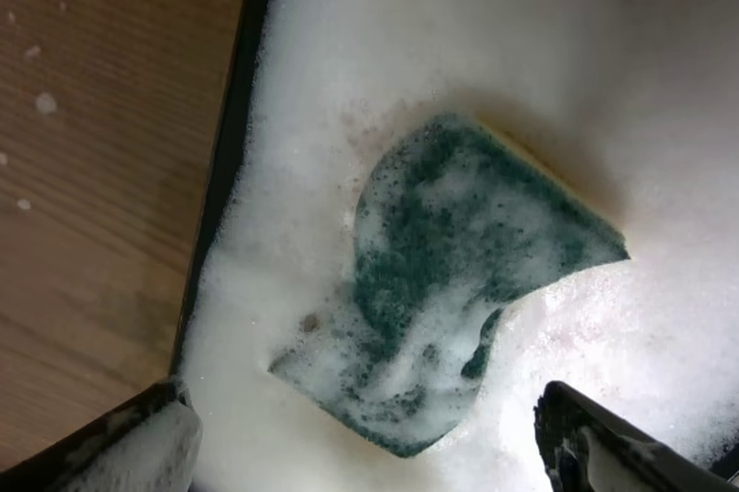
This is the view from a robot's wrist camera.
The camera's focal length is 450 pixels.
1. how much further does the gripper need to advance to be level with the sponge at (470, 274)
7.3 centimetres
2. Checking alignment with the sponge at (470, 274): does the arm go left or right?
right
